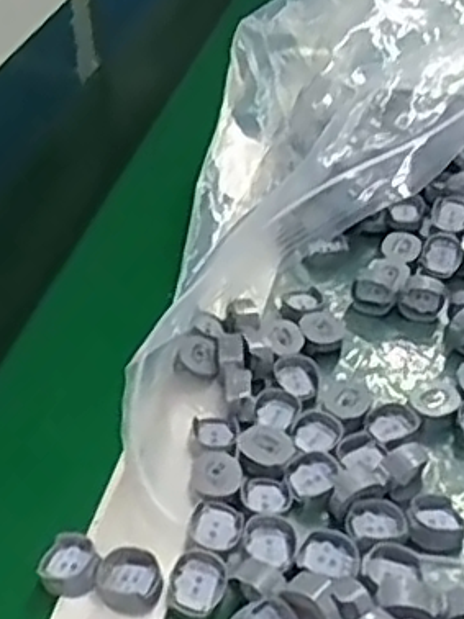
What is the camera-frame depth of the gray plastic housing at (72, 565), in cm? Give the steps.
Edges: (68, 532), (68, 597)
Actual size parallel to the image plane ≈ 3.0 cm
Apparent size = 597 - 532 = 65 px
Focal length ≈ 950 px
Depth = focal length × actual size / apparent size = 950 × 3.0 / 65 = 43.8 cm
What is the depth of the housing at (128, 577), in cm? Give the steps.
Edges: (94, 581), (163, 581)
Actual size parallel to the image plane ≈ 3.2 cm
Apparent size = 163 - 94 = 69 px
Depth = focal length × actual size / apparent size = 950 × 3.2 / 69 = 44.1 cm
